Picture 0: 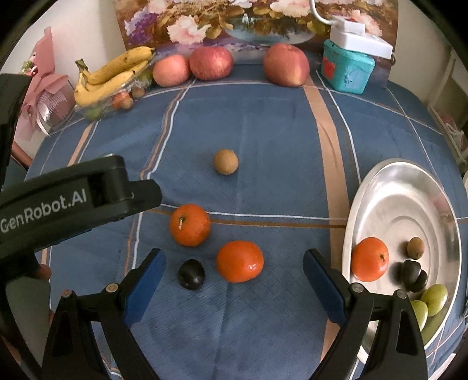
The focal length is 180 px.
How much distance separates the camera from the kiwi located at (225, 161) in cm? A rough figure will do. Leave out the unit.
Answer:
18
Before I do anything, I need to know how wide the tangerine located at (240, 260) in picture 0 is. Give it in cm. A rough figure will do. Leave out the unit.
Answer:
4
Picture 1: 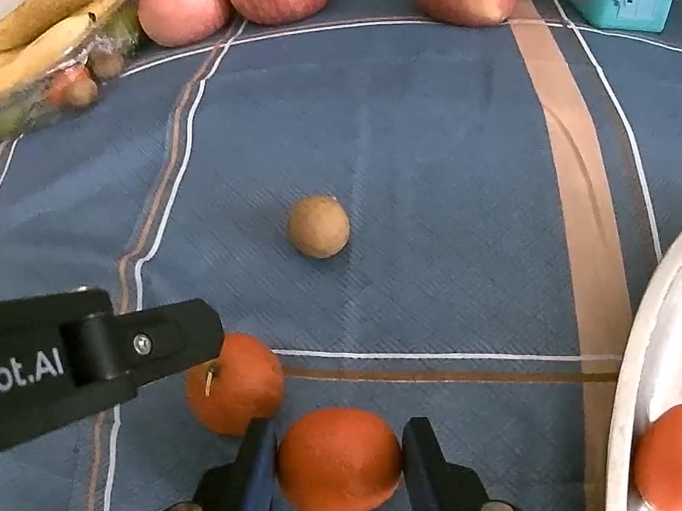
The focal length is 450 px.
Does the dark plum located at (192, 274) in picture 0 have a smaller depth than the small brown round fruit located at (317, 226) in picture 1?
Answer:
Yes
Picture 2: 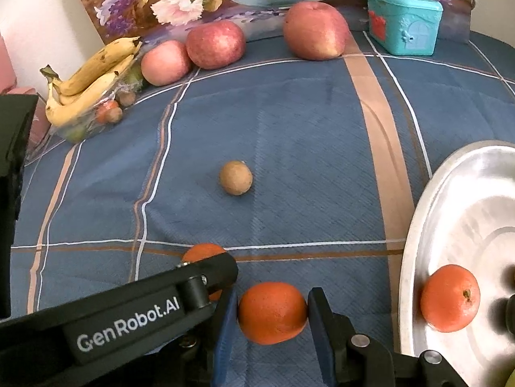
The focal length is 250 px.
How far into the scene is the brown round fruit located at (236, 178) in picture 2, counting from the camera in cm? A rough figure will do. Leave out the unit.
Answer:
18
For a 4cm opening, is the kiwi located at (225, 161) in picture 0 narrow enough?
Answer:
Yes
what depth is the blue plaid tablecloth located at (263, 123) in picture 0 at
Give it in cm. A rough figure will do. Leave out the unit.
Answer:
21
